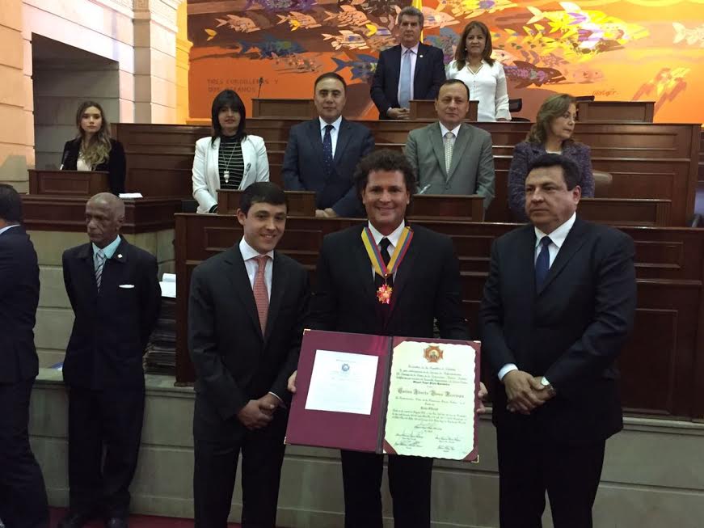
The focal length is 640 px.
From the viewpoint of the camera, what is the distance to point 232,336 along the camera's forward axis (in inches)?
69.1

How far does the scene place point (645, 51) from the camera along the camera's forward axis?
22.4ft

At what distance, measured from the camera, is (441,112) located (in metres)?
2.80

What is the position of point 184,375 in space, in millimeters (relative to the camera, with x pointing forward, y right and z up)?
(2557, -669, -446)

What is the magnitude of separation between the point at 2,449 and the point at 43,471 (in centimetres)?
58

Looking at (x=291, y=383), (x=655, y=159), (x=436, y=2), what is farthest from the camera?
(x=436, y=2)

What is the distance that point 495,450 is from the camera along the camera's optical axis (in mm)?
2371

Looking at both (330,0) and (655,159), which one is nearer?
(655,159)

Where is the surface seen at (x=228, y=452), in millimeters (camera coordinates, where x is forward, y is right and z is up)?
(1795, -347, -529)

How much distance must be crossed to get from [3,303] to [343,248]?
1166mm

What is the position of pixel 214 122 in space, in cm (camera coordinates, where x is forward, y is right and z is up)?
(317, -68, 70)

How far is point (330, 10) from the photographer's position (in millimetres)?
7211

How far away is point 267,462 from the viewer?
1.83m

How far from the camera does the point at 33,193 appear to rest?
3566 mm

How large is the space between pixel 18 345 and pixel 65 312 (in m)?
1.33

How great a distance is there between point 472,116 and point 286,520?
2528mm

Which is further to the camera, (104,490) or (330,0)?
(330,0)

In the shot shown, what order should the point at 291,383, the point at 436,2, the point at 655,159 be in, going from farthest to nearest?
the point at 436,2 → the point at 655,159 → the point at 291,383

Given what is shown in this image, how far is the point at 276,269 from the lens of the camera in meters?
1.82

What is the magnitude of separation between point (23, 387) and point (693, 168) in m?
3.61

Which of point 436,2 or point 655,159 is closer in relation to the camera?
point 655,159

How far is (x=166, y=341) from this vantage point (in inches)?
107

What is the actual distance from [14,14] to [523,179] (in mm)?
3762
